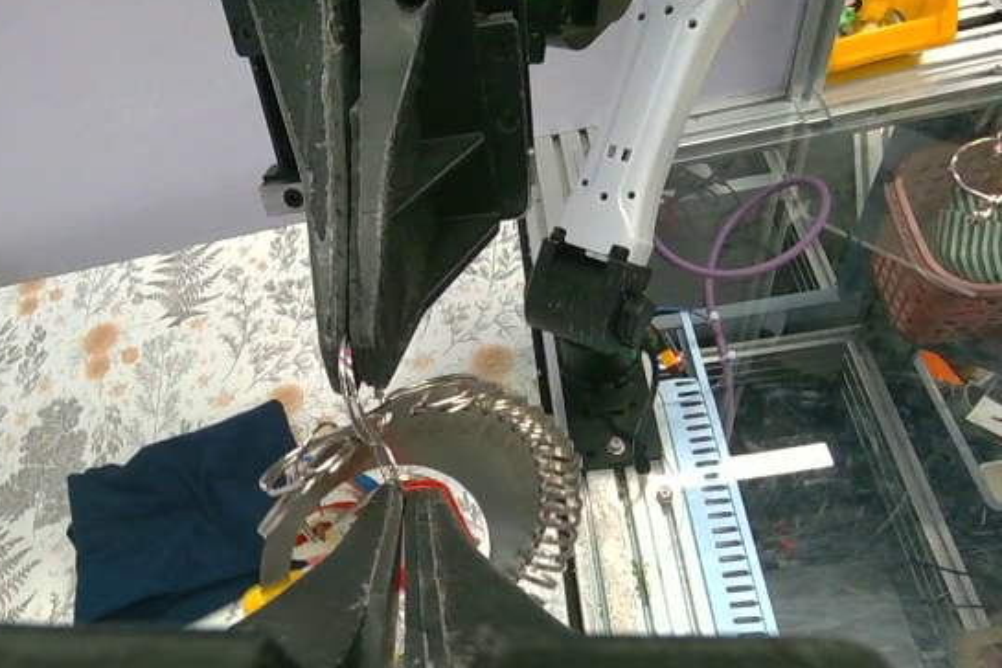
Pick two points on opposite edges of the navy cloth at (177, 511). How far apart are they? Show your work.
Physical size ~ 15.5 cm
Endpoints: (154, 444), (213, 610)
Size in the image = sqrt((213 - 154)**2 + (610 - 444)**2) = 176 px
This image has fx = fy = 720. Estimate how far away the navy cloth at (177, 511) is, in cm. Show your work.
Distance from the camera = focal length * physical size / size in the image = 720 * 15.5 / 176 = 63.4 cm
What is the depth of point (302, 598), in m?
0.09
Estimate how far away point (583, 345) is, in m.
0.53
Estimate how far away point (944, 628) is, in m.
0.46
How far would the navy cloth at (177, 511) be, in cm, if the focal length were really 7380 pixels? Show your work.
Distance from the camera = focal length * physical size / size in the image = 7380 * 15.5 / 176 = 649.9 cm
